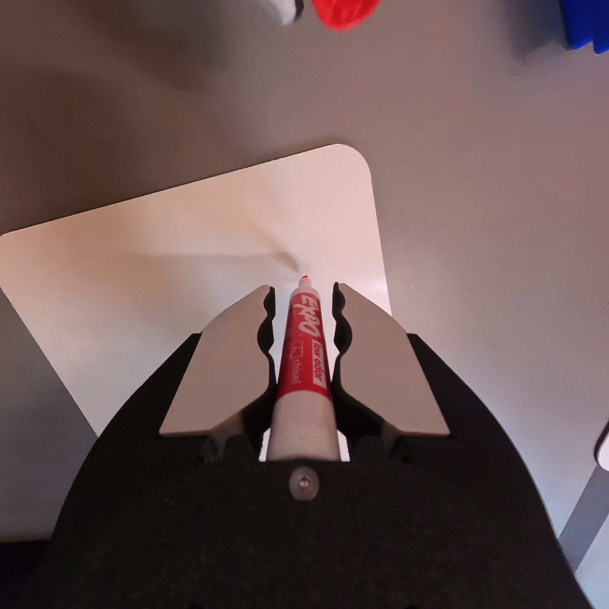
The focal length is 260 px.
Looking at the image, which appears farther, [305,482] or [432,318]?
[432,318]

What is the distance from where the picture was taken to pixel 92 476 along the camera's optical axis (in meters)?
0.054

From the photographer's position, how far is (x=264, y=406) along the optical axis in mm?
71

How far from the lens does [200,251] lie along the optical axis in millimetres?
159

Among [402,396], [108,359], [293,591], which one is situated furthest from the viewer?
[108,359]

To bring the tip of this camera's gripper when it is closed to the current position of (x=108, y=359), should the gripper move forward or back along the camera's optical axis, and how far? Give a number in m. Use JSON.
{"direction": "forward", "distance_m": 0.029}

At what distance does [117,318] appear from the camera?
0.543 ft

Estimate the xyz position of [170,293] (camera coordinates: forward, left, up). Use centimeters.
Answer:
(16.4, 8.6, 0.7)

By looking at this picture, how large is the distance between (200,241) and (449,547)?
165mm

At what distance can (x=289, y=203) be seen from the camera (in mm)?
156

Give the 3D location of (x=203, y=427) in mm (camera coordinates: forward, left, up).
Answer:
(63, 25, -30)

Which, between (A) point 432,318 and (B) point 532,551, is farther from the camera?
(A) point 432,318

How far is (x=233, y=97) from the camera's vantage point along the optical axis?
0.456ft

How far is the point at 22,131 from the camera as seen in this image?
13.4cm

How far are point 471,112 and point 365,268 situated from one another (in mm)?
109

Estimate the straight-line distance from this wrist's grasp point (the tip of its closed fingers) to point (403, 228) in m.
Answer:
0.081

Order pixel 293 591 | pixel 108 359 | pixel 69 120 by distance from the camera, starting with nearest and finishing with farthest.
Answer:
pixel 293 591 → pixel 69 120 → pixel 108 359

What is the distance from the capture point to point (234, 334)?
0.306 feet

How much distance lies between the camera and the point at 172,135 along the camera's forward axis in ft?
0.463

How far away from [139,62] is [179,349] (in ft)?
0.498

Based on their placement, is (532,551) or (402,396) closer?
(532,551)

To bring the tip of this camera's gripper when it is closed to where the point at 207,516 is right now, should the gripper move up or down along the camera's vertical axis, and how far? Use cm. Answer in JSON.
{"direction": "down", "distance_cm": 4.6}

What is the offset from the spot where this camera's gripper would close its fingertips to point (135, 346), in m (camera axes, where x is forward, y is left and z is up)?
(0.028, 0.114, -0.037)

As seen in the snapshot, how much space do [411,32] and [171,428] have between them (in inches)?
8.41

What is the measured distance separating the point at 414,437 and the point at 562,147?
0.216m

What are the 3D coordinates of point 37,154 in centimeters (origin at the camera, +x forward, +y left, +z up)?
(13.7, 14.3, 8.1)

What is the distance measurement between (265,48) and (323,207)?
3.33 inches
